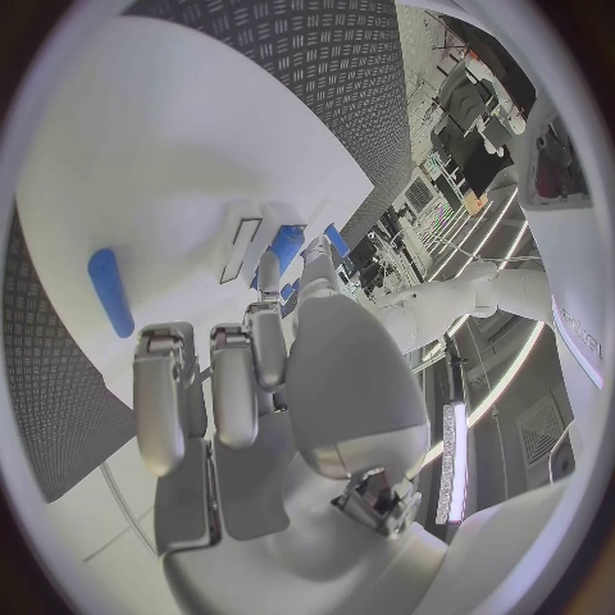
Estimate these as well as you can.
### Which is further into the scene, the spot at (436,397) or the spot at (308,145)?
The spot at (436,397).

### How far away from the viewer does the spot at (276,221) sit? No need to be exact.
Around 120mm.

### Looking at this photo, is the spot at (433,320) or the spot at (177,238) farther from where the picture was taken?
The spot at (433,320).

